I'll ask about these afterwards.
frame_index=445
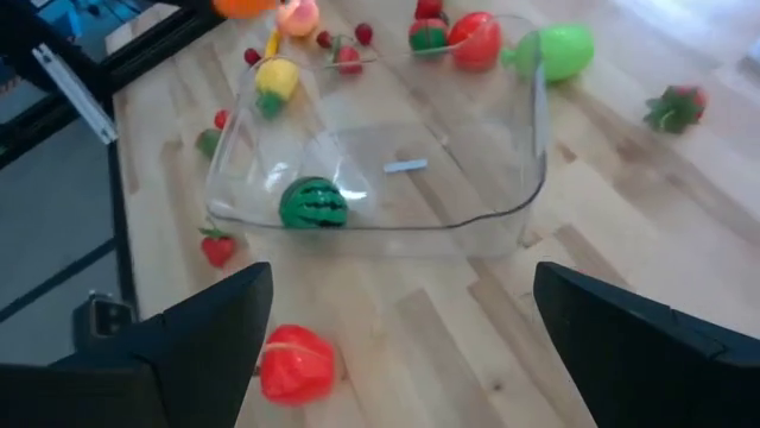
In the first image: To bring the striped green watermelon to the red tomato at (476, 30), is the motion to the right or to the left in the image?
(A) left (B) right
B
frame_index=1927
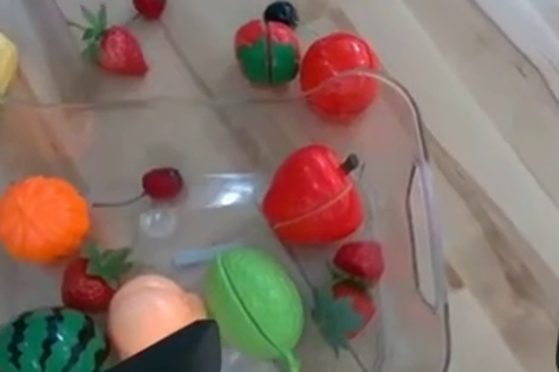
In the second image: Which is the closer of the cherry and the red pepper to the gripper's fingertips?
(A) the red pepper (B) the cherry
A
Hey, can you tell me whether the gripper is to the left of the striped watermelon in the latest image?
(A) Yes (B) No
B
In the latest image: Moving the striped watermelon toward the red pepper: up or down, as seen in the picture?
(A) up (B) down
A
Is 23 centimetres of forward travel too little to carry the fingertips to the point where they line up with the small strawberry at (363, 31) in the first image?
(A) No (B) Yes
B
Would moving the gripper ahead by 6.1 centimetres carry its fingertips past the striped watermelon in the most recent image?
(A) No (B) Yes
A
